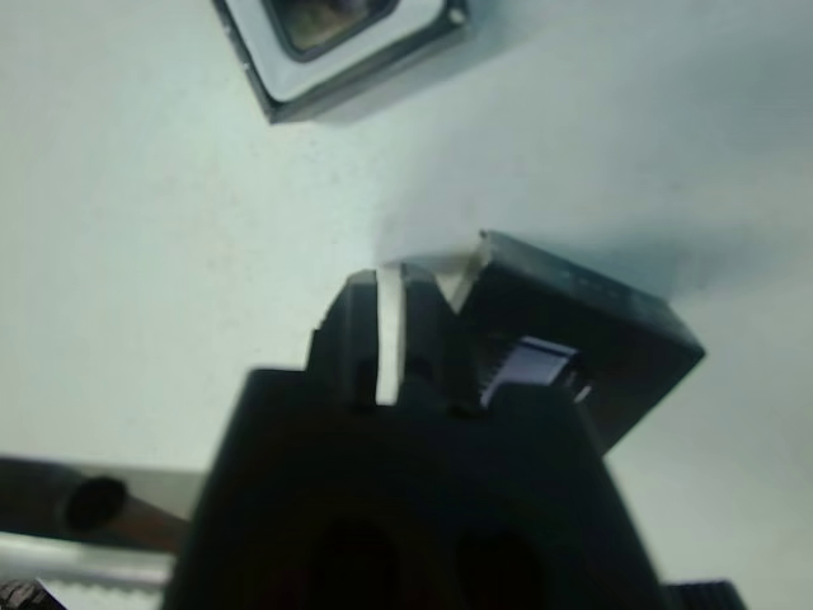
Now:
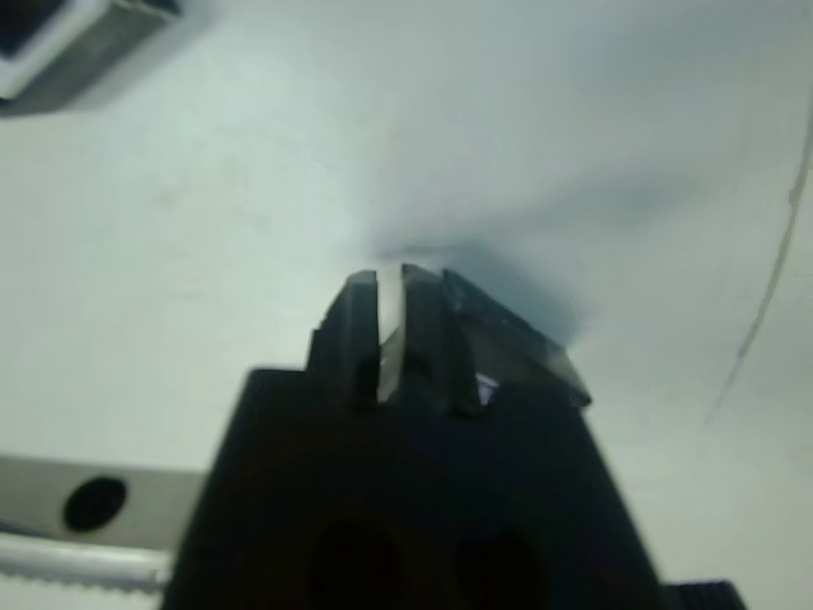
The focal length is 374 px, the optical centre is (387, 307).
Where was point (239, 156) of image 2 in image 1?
[465, 179]
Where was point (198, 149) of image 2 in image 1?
[421, 166]
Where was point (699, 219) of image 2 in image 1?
out of view
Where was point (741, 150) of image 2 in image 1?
out of view
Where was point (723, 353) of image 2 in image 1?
out of view
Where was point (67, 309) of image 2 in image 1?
[226, 303]
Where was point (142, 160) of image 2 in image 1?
[356, 169]
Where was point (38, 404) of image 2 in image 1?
[164, 386]
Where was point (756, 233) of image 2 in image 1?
out of view
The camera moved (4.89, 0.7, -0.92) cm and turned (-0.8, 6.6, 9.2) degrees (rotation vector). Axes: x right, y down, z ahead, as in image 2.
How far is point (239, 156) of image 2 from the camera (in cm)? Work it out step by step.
In image 1: (465, 179)
Lens distortion: small
Corrected for the turn = (465, 179) rotated by (0.8, -6.6, -9.2) degrees = (400, 168)
Disparity in x = 400 − 239 = 161 px
Pixels from centre = 400 − 387 = 13 px
Depth = (focal length × move right − pixels from centre × move ahead) / disparity = (374 × 4.89 − 13 × (-0.92)) / 161 = (1828.86 − (-11.96)) / 161 = 1840.82 / 161 = 11.4 cm
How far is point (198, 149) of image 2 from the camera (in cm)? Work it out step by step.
In image 1: (421, 166)
Lens distortion: small
Corrected for the turn = (421, 166) rotated by (0.8, -6.6, -9.2) degrees = (355, 160)
Disparity in x = 355 − 198 = 157 px
Pixels from centre = 355 − 387 = -32 px
Depth = (focal length × move right − pixels from centre × move ahead) / disparity = (374 × 4.89 − (-32) × (-0.92)) / 157 = (1828.86 − 29.44) / 157 = 1799.42 / 157 = 11.5 cm
